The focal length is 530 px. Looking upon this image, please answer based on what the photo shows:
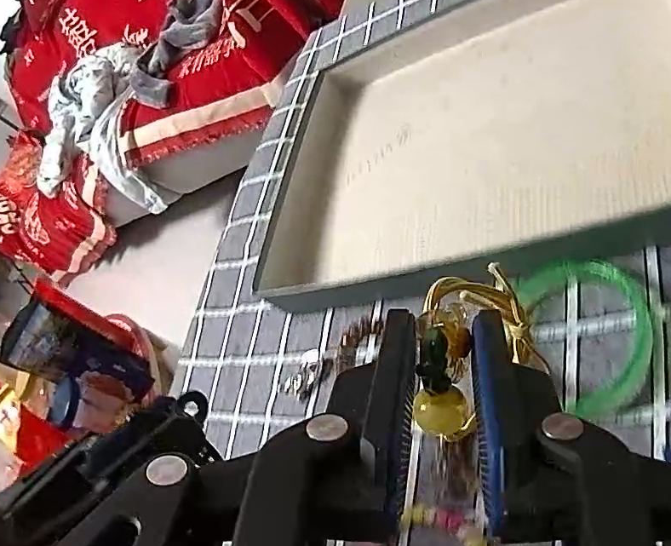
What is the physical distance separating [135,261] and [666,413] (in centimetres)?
223.3

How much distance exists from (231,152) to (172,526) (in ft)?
4.598

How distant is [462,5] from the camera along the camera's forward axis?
1.083 feet

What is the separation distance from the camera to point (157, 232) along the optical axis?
2120 mm

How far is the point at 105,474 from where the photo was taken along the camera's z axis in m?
0.185

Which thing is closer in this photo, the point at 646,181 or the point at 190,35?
the point at 646,181

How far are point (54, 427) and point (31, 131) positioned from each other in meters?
2.566

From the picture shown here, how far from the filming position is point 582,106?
256mm

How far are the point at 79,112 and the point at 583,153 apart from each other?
6.565 feet

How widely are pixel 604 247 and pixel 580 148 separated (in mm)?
70

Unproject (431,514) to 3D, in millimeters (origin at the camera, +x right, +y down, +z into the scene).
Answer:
(39, 113, 222)

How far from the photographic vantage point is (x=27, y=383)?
85.8cm

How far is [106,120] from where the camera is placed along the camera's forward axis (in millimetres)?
1531

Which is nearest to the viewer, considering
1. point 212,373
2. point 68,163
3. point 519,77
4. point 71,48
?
point 519,77

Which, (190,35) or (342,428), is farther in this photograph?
(190,35)

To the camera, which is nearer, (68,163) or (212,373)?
(212,373)

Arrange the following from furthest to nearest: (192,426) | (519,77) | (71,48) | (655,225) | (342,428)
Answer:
(71,48)
(519,77)
(192,426)
(655,225)
(342,428)

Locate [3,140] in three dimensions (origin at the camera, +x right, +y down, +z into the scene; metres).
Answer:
(-2.700, -0.898, 3.478)

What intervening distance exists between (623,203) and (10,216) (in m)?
3.089

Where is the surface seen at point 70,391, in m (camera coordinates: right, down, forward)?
(-0.450, 0.208, 0.786)

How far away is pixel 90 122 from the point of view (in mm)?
1603

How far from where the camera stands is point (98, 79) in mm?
1646

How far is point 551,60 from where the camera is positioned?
286mm
